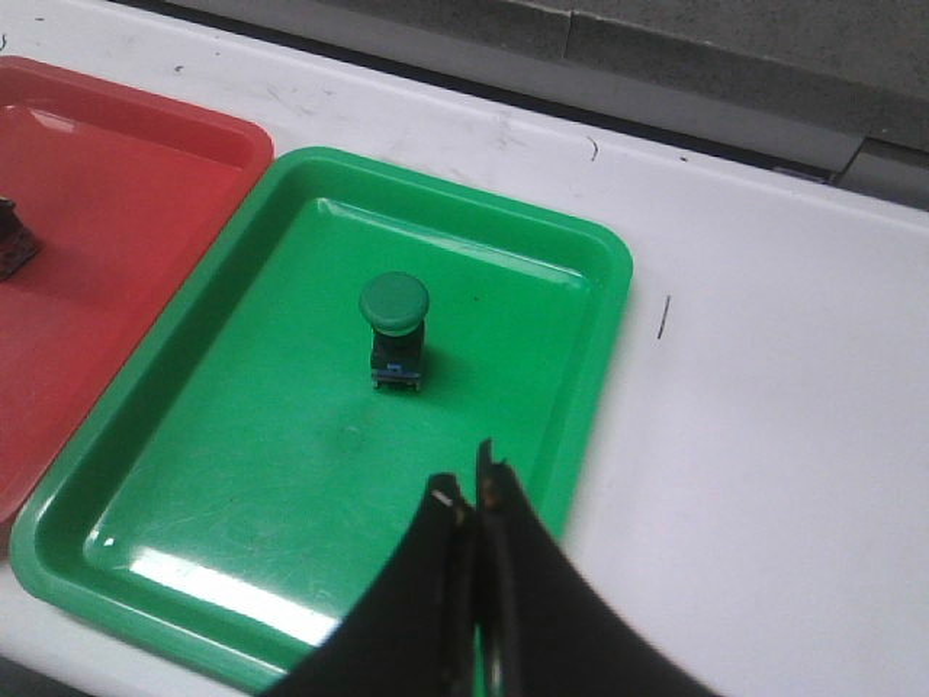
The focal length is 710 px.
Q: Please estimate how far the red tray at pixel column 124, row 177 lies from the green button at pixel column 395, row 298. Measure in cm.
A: My estimate is 26.4 cm.
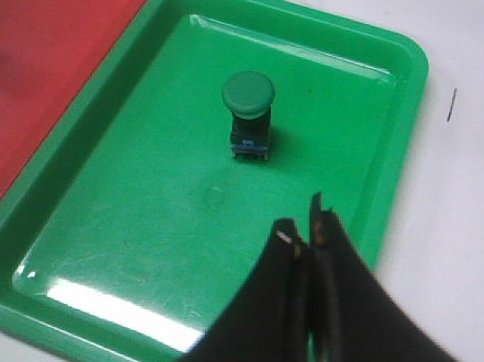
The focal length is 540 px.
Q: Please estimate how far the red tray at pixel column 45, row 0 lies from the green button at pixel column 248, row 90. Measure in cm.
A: My estimate is 26.4 cm.
